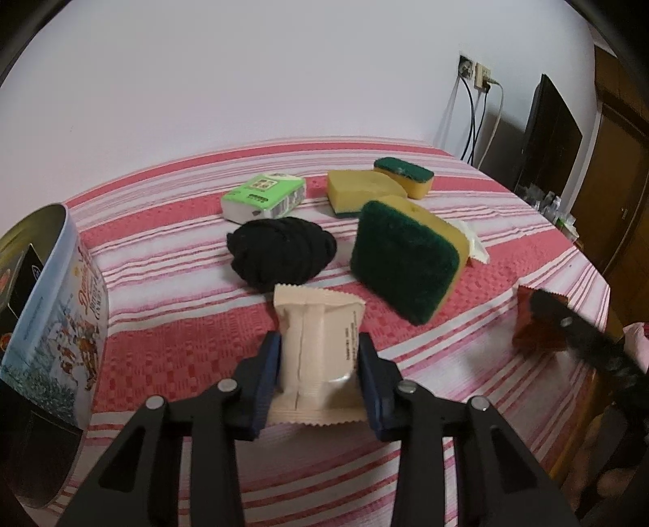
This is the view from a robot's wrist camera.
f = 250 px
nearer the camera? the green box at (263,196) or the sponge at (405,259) Pretty sure it's the sponge.
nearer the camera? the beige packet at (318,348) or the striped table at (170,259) Pretty sure it's the beige packet.
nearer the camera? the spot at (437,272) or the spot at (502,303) Pretty sure it's the spot at (437,272).
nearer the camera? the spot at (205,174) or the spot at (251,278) Pretty sure it's the spot at (251,278).
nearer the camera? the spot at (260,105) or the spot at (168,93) Pretty sure it's the spot at (168,93).
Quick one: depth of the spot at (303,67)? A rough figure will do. 36 cm from the camera.
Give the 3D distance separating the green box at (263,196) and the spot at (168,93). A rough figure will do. My estimate is 34 cm.
